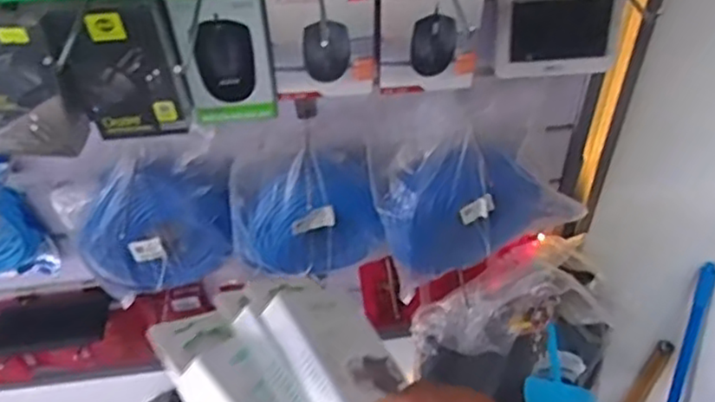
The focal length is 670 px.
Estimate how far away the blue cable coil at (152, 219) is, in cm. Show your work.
Endpoints: (73, 232), (232, 232)
Physical size ≈ 17.6 cm
Size in pixels = 232 − 73 = 159 px
Distance = focal length × physical size ÷ size in pixels = 670 × 17.6 ÷ 159 = 74.2 cm
